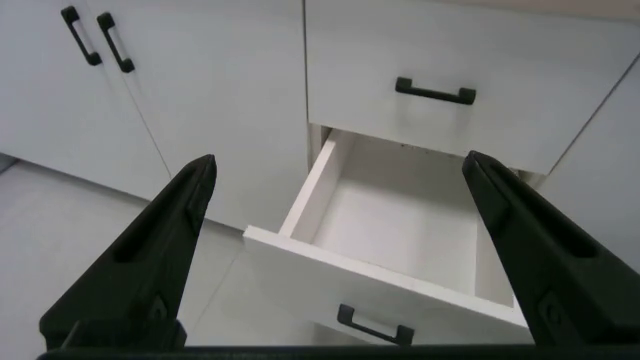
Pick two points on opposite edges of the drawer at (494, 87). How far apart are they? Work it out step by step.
Real size ≈ 37.2 cm
Opposite edges: (308, 67), (602, 100)
Size in the image = √((602 − 308)² + (100 − 67)²) = 296 px
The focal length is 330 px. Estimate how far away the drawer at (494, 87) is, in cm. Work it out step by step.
Depth = focal length × real size ÷ size in the image = 330 × 37.2 ÷ 296 = 41.5 cm
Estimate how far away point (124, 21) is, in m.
0.530
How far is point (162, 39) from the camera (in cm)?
52.9
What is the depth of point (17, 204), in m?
1.039
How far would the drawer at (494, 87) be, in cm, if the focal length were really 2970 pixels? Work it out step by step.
Depth = focal length × real size ÷ size in the image = 2970 × 37.2 ÷ 296 = 373.3 cm
